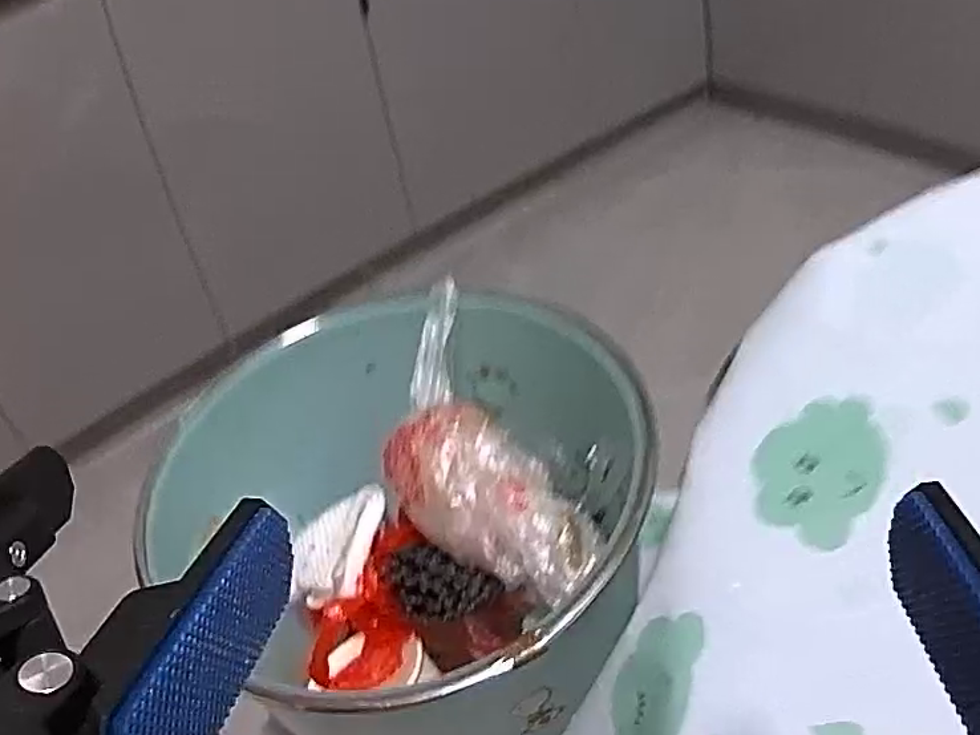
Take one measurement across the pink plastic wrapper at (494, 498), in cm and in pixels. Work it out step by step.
Physical size ≈ 5.4 cm
Endpoints: (443, 550), (535, 457)
Size in pixels = sqrt((535 - 443)^2 + (550 - 457)^2) = 131 px
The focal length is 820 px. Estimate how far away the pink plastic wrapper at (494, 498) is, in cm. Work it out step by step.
Distance from the camera = focal length * physical size / size in pixels = 820 * 5.4 / 131 = 33.8 cm
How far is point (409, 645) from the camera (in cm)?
34.0
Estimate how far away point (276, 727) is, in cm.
43.4
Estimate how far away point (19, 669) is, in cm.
6.3
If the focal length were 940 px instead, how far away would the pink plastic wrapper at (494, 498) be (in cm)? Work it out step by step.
Distance from the camera = focal length * physical size / size in pixels = 940 * 5.4 / 131 = 38.7 cm
